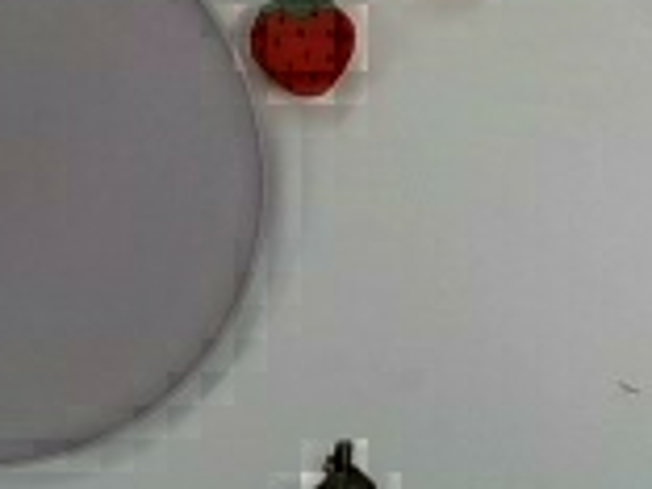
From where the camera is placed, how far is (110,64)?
527mm

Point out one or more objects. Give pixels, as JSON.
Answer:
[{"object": "strawberry", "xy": [303, 43]}]

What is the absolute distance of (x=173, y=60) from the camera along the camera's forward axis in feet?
1.73

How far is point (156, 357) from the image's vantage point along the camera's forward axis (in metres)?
0.52

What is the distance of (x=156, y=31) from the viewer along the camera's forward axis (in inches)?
20.81

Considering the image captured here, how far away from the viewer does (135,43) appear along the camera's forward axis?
20.77 inches
